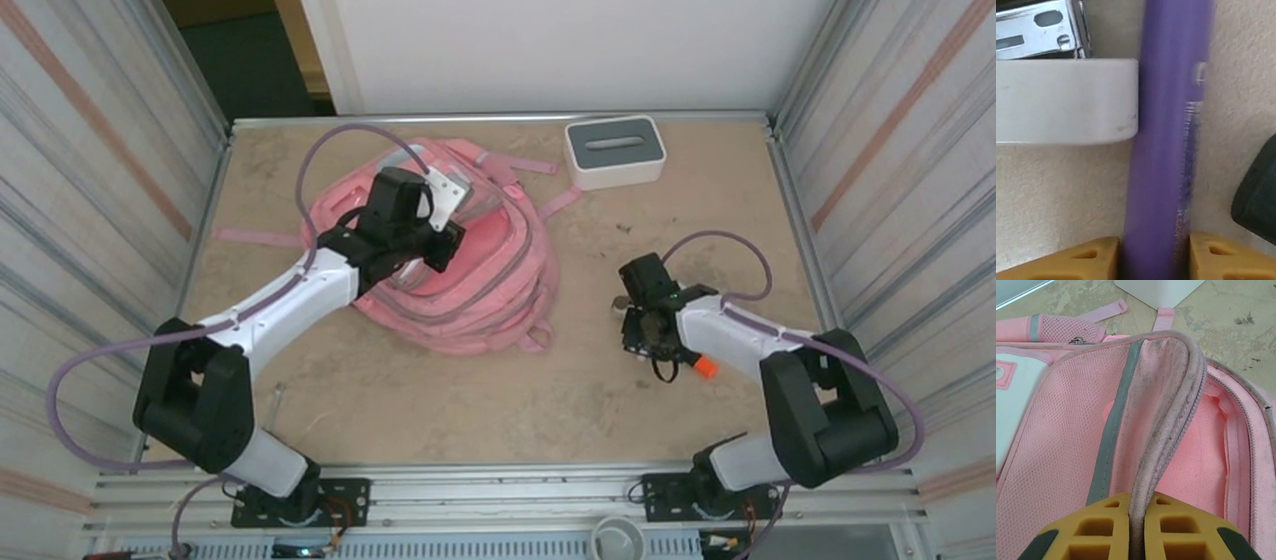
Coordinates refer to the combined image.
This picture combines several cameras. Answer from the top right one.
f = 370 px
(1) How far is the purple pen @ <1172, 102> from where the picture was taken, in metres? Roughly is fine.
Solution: 0.07 metres.
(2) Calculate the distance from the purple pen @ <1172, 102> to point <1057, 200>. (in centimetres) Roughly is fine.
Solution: 4 centimetres.
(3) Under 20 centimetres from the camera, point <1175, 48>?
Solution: Yes.
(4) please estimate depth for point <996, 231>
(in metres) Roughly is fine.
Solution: 0.10 metres.
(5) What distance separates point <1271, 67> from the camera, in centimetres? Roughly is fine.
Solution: 8 centimetres.
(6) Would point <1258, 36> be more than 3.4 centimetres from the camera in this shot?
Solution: Yes.
